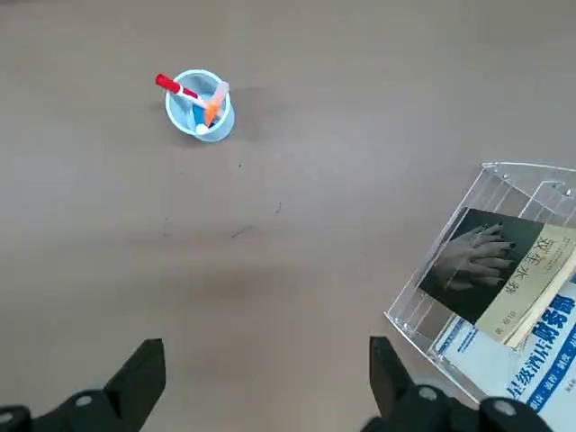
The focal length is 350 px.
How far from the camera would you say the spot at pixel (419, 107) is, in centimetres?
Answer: 58.7 cm
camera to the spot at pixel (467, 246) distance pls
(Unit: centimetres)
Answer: 54.8 cm
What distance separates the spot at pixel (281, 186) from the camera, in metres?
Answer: 0.594 m
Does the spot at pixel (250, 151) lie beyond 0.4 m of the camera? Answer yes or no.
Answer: yes
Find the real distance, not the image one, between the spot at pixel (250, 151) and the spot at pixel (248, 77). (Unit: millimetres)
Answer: 122 mm
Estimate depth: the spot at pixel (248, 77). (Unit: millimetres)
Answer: 579 mm
